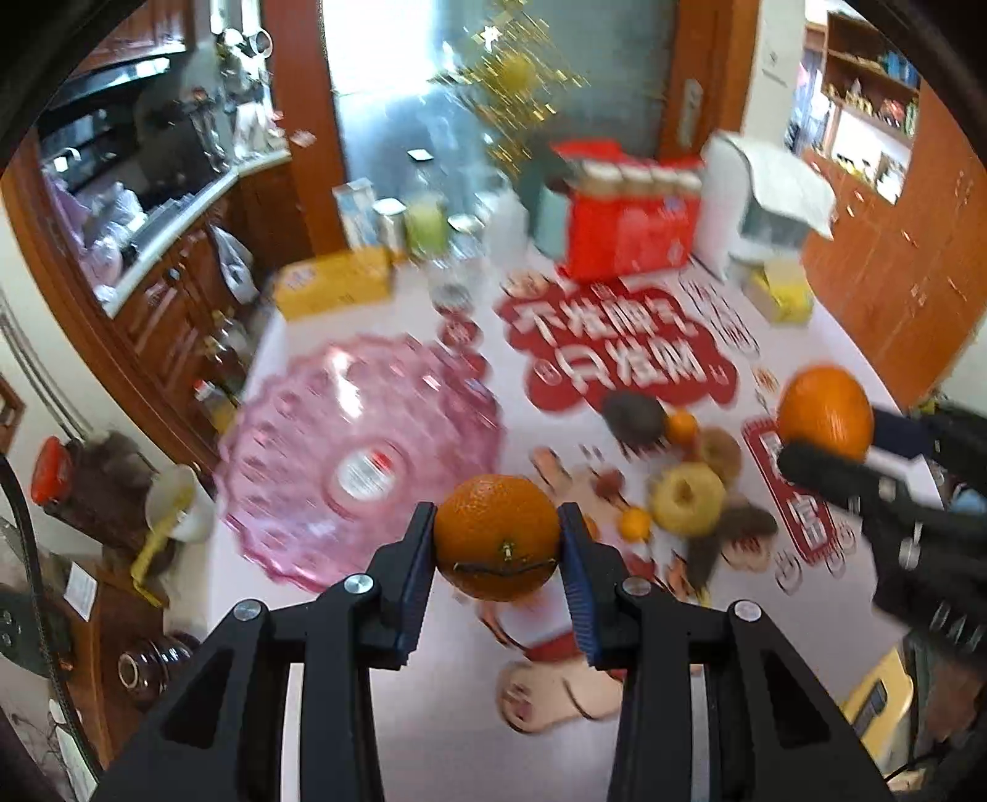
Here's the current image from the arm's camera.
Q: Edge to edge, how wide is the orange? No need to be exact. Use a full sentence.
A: The true width of the orange is 36 mm.
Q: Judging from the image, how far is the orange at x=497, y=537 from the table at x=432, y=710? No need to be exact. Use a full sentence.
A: The distance separating the orange and the table is roughly 261 mm.
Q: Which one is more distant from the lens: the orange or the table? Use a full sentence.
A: Given the orange and the table, the farther one from the lens is the table.
